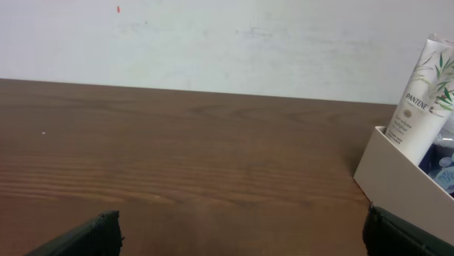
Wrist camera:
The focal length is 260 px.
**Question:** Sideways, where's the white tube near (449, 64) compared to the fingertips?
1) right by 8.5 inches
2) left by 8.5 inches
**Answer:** 1

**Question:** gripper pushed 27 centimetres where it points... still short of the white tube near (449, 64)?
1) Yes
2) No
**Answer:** 2

